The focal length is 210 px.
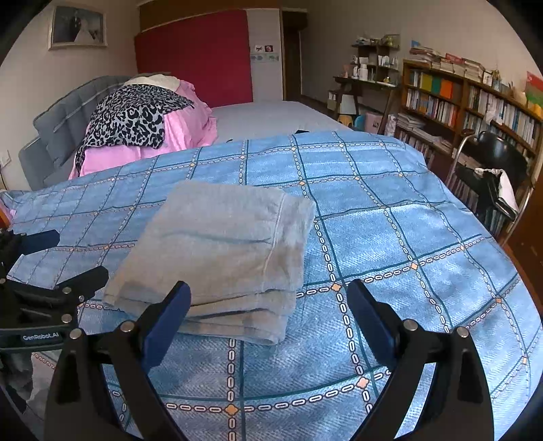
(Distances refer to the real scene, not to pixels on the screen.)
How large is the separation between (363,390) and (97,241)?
510 mm

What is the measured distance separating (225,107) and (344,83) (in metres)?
1.896

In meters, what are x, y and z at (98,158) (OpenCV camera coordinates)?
(-0.857, -0.329, 0.752)

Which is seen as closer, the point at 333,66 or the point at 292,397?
the point at 292,397

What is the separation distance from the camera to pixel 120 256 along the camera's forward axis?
0.991 ft

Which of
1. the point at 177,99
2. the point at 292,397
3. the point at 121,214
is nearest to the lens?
the point at 292,397

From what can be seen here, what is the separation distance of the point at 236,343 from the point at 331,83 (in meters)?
4.286

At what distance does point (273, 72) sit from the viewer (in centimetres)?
297.1

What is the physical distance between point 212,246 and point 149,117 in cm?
88.5

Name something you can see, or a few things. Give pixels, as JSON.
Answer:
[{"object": "black chair", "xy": [499, 151]}]

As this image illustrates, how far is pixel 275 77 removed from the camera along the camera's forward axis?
303.4 centimetres

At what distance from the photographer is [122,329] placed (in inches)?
2.44

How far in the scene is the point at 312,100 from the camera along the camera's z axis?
4.333 metres

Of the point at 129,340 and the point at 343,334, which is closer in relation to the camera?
the point at 129,340

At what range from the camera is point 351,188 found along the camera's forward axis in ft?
1.341

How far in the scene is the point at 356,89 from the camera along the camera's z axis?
2.613 m

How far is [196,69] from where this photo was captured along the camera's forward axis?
2403mm

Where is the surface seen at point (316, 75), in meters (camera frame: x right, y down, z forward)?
(1.068, -3.322, 3.728)
